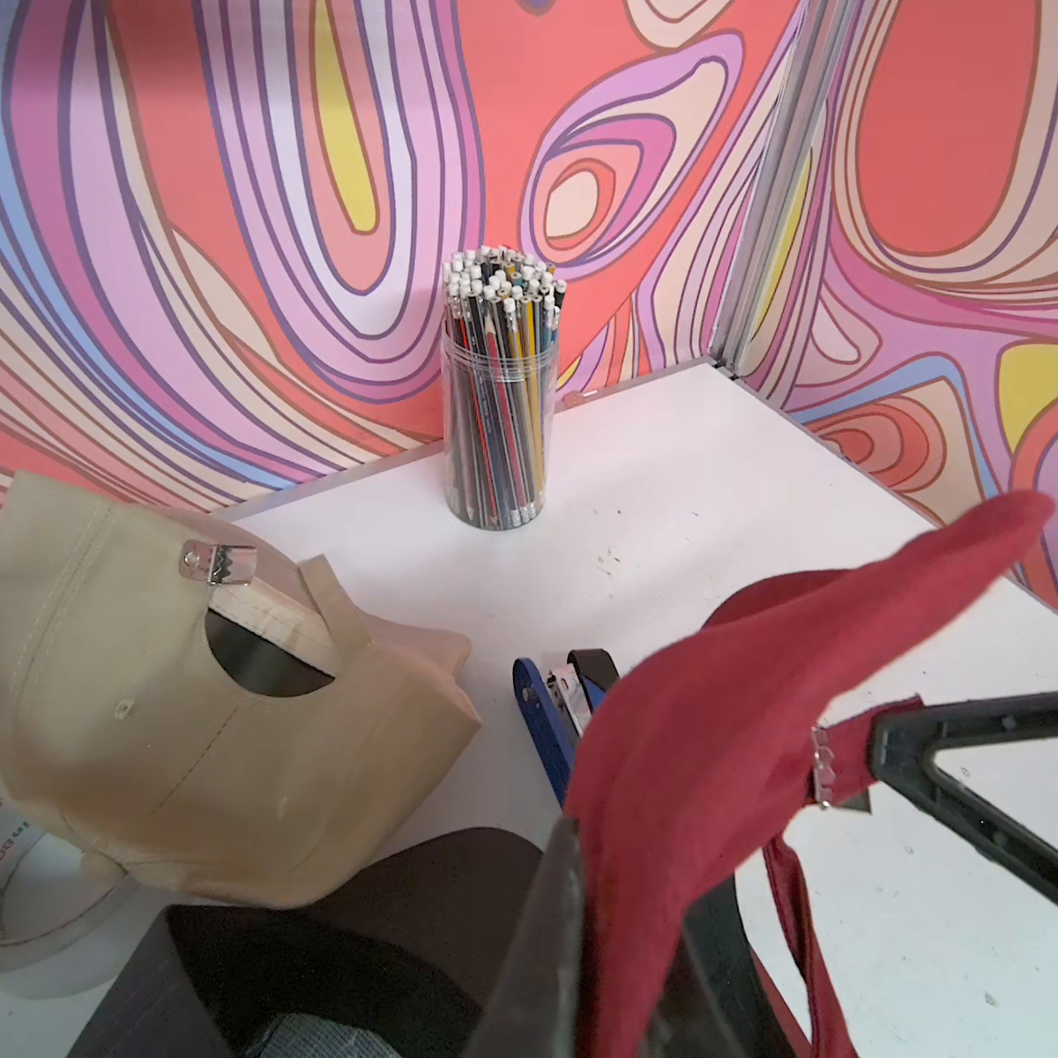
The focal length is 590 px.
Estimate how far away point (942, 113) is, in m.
0.531
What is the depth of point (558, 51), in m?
0.459
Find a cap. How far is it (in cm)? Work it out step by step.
Position in the image: (241, 791)
Edge pixels: (141, 881), (265, 543)
Apparent size = √((265 − 141)² + (881 − 543)²) = 360 px
Physical size ≈ 16.4 cm
Distance = focal length × physical size ÷ apparent size = 590 × 16.4 ÷ 360 = 26.9 cm
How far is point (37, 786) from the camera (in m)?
0.222
